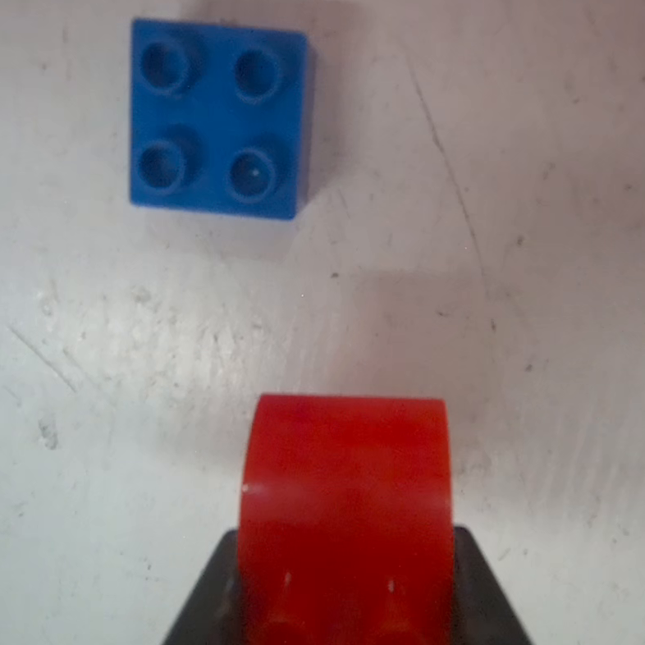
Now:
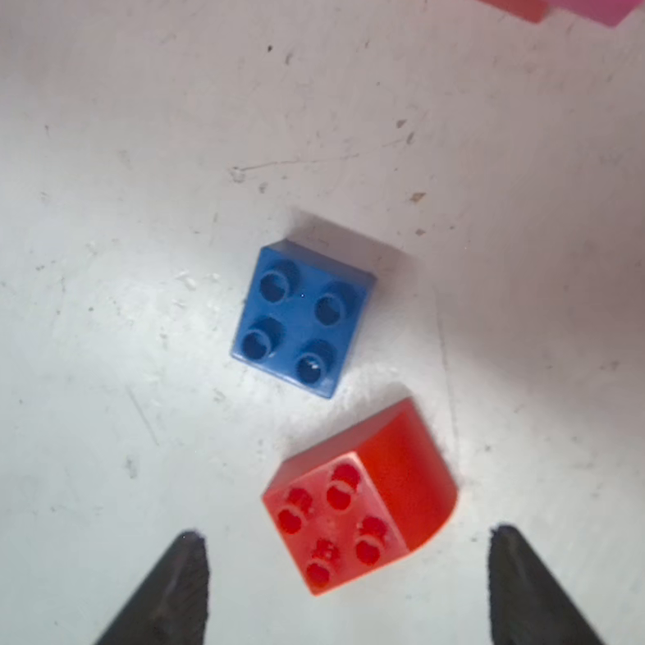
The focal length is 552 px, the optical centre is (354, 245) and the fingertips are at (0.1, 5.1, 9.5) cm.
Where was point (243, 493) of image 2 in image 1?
[211, 413]
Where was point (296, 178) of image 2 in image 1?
out of view
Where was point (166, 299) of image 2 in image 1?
[27, 182]
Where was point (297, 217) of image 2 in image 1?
out of view
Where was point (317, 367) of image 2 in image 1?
[262, 172]
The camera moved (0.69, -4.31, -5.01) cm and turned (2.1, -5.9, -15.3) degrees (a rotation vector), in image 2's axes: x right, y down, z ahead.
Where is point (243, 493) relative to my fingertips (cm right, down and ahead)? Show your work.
Match in image 1: (211, 413)
Lens distortion: small, but non-square pixels can throw off triangulation
Depth by eye ≈ 18.5 cm
Right of the camera ≈ -3.7 cm
Down from the camera ≈ 7.7 cm
Offset = (right, down, depth) - fingertips = (-3.7, 7.7, 18.5) - (0.1, 5.1, 9.5) = (-3.8, 2.6, 9.0) cm
Between the fingers? no
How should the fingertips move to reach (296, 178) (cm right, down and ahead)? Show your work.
Match in image 1: out of view, so can't triangulate
Depth by eye ≈ 17.0 cm
Right of the camera ≈ -1.8 cm
Down from the camera ≈ -1.9 cm
Offset = (right, down, depth) - fingertips = (-1.8, -1.9, 17.0) - (0.1, 5.1, 9.5) = (-1.9, -7.0, 7.5) cm
Between the fingers? no
